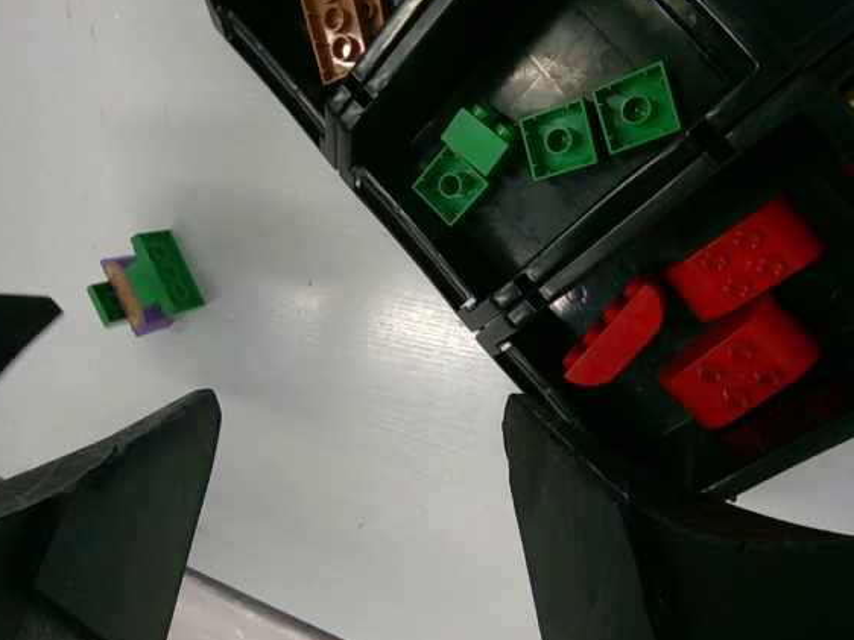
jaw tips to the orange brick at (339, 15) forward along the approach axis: 26.2cm
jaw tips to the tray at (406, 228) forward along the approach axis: 16.9cm
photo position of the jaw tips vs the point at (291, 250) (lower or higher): lower
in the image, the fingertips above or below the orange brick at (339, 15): below
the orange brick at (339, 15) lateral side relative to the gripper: left
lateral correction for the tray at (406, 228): right
